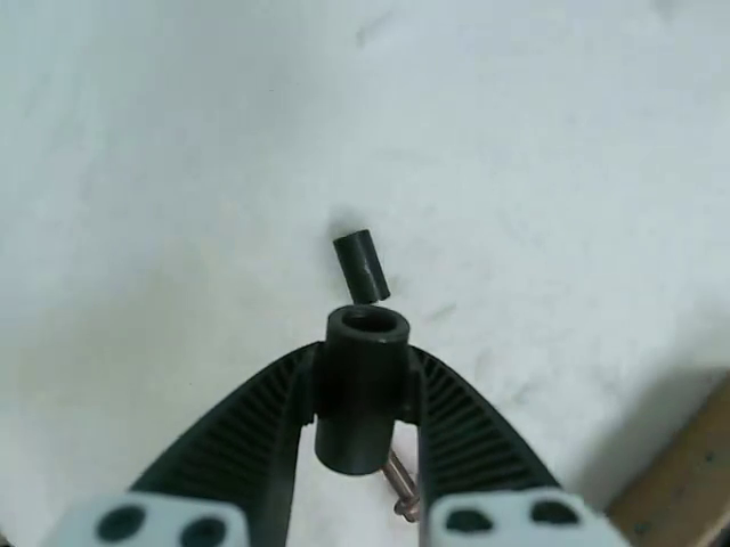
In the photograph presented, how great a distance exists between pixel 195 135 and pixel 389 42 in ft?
0.325

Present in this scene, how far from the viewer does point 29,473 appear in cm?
25.4

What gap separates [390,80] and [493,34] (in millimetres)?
51

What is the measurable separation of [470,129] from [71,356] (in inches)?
8.64

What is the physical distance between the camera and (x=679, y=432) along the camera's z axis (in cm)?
24.6

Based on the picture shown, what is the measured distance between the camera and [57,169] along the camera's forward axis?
0.241 meters

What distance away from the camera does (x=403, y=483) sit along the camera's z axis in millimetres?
243

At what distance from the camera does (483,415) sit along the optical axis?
0.335ft

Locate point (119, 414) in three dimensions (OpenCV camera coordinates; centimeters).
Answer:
(-12.6, 6.9, 25.3)

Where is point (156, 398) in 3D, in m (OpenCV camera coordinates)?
(-0.107, 0.061, 0.252)

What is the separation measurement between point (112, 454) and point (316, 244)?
14.5cm

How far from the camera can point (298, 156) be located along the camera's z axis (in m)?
0.241

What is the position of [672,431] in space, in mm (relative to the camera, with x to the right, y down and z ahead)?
(144, 76, 250)

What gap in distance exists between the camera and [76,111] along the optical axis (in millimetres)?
239

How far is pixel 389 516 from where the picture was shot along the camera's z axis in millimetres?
260

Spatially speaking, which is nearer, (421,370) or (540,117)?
(421,370)

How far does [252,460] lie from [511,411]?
190 mm

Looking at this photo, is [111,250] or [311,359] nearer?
[311,359]

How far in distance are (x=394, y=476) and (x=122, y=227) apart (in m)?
0.174

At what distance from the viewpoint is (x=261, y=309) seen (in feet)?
0.815
